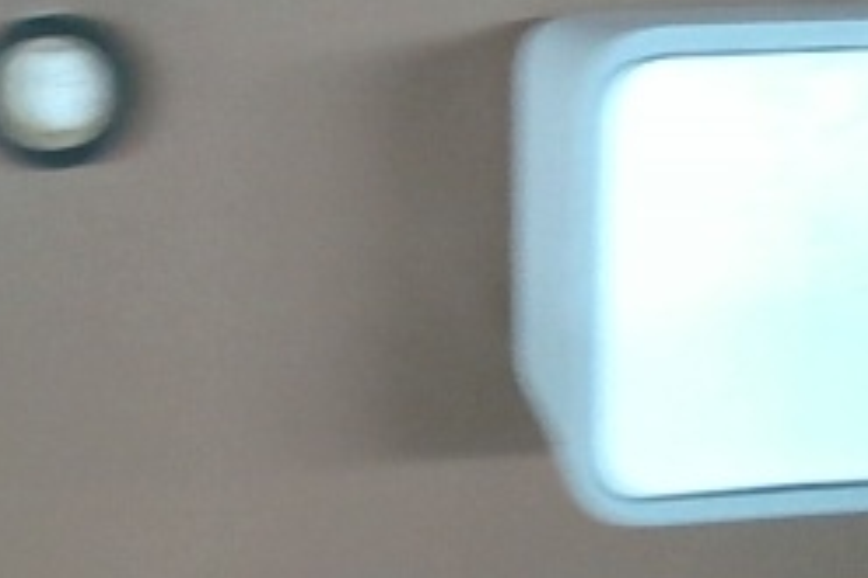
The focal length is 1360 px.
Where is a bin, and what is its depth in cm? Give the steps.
Pixel: (806, 267)
Opposite edges: (801, 19), (801, 513)
Span in the image = 513 - 19 = 494 px
Actual span: about 14.4 cm
Distance from the camera = focal length * actual span / span in the image = 1360 * 14.4 / 494 = 39.6 cm
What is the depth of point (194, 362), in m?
0.504
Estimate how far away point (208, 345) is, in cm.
50.2
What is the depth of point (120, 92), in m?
0.475
